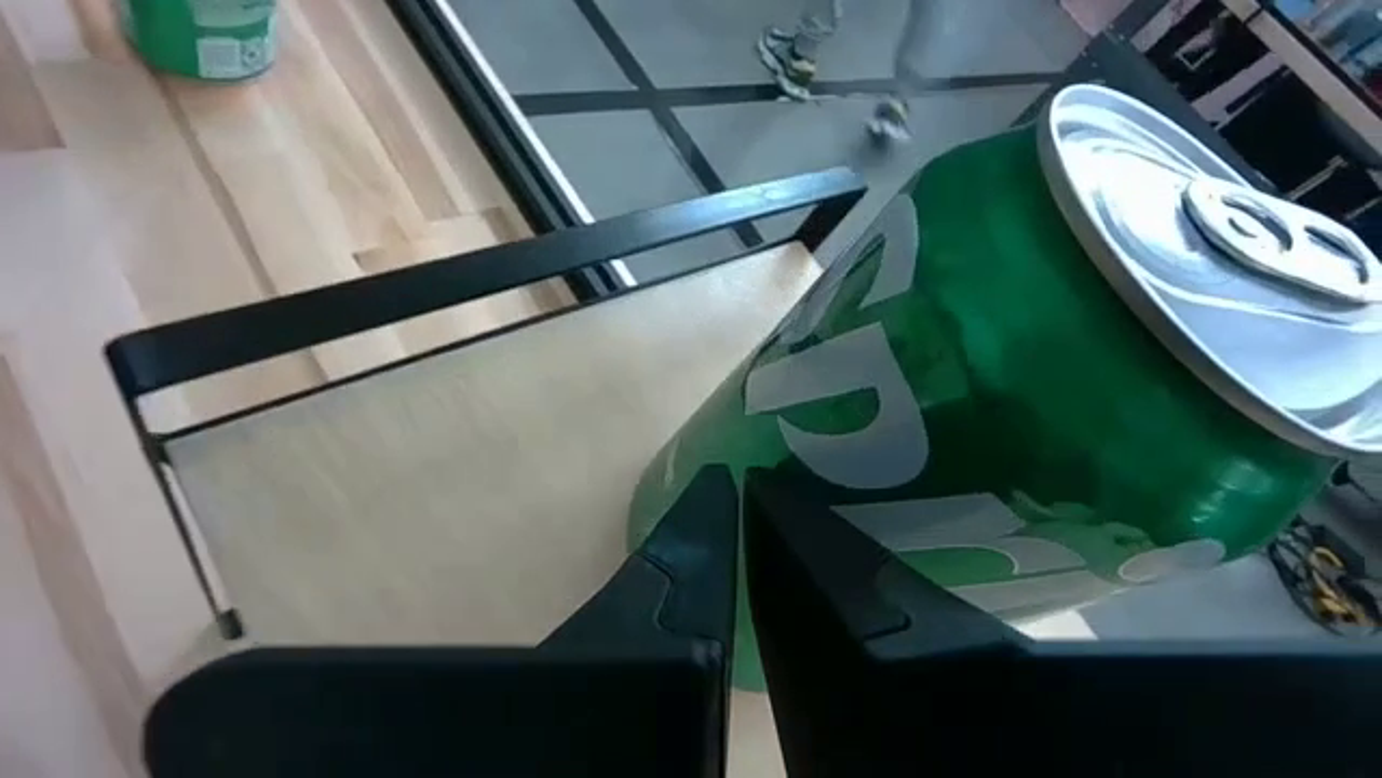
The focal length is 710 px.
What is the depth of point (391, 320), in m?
0.134
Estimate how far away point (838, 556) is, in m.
0.075
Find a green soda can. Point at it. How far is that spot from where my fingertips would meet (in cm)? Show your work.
Where the fingertips would meet: pixel (755, 504), depth ≈ 10.9 cm
Green soda can: pixel (1059, 385), depth ≈ 8.0 cm
Forward = object depth - fingertip depth = 8.0 - 10.9 = -2.9 cm
Right of the fingertips ≈ 3.2 cm
Down from the fingertips ≈ -1.8 cm
Distance = √(forward² + right² + down²) = √((-2.9)² + 3.2² + (-1.8)²) = 4.7 cm
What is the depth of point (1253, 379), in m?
0.076
